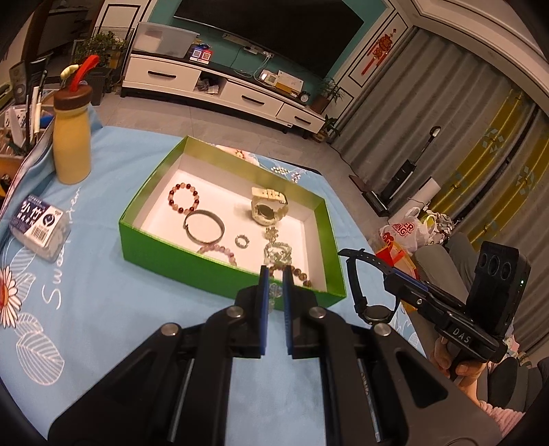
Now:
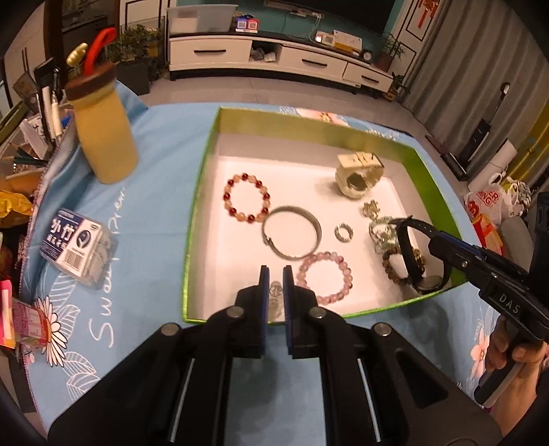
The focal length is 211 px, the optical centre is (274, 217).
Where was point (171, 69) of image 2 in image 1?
[123, 84]
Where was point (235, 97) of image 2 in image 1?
[173, 125]
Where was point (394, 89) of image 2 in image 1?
[325, 131]
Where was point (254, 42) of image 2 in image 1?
[203, 73]
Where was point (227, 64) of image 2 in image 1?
[173, 90]
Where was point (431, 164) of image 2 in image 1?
[333, 197]
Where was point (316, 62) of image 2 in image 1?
[254, 99]
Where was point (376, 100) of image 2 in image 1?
[306, 140]
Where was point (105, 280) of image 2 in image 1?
[59, 256]
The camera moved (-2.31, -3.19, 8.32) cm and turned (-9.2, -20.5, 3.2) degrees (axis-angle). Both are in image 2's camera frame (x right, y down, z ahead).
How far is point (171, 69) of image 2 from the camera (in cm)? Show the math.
Same point in image 1: (123, 84)
Lens distortion: too large to triangulate
Depth by eye ≈ 113.0 cm
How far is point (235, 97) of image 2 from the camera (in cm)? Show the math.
Same point in image 1: (173, 125)
Lens distortion: too large to triangulate
Depth by eye ≈ 119.0 cm
